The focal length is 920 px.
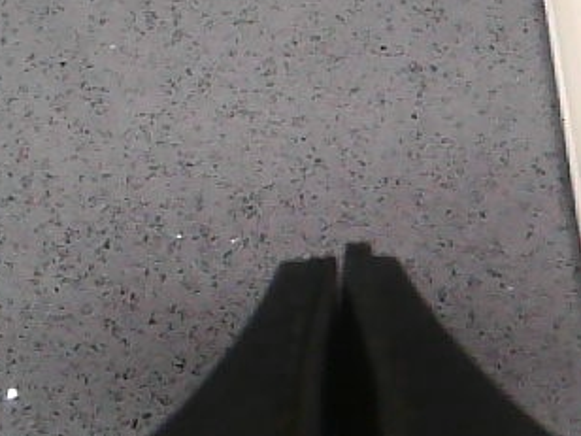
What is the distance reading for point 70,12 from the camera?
42.4 centimetres

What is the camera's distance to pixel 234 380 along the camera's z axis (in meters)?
0.092

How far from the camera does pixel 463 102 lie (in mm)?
404

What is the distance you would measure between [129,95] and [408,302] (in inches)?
12.65

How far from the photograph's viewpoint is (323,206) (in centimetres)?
39.3

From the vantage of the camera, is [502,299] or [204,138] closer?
[502,299]

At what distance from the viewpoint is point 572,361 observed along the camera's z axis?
0.370 m

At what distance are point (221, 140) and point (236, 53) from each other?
1.68 inches

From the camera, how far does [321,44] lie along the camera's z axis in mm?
415

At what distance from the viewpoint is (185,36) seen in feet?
1.373

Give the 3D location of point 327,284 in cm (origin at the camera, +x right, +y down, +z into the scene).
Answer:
(0.5, 0.8, 11.6)

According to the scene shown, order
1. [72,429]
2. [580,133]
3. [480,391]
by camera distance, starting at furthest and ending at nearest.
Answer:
1. [580,133]
2. [72,429]
3. [480,391]

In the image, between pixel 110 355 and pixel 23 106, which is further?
pixel 23 106

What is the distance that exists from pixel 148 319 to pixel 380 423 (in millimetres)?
305

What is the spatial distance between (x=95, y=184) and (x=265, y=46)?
96 mm

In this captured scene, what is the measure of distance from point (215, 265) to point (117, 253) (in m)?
0.041

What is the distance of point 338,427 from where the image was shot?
4.37 inches

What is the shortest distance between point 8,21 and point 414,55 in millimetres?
186

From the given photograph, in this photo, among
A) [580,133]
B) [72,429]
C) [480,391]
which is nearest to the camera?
[480,391]

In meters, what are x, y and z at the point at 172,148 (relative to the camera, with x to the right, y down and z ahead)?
(-0.051, -0.030, 0.403)

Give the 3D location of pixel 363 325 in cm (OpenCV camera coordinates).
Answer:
(0.8, 1.2, 10.3)

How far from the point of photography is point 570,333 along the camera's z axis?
37.3cm

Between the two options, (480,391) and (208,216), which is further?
(208,216)
